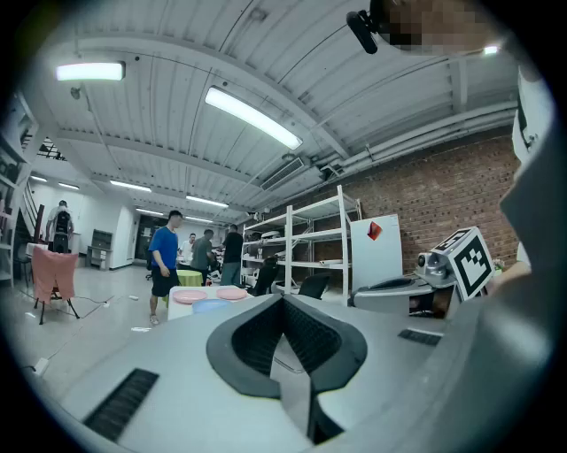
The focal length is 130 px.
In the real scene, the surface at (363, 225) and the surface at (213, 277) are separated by 366 cm, point to point.
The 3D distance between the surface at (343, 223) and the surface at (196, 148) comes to 275 cm.
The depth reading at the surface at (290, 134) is 143 cm.
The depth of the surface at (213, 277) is 326 cm.
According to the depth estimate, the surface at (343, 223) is 150 cm from the camera.
